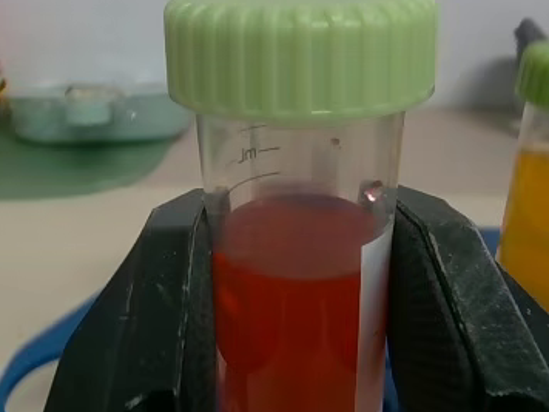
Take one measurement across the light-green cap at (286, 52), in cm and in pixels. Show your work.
True span ≈ 3.3 cm
Edges: (167, 52), (435, 52)
Apparent span = 435 − 167 = 268 px
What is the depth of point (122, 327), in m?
0.064
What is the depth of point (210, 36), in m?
0.070
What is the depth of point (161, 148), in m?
0.441
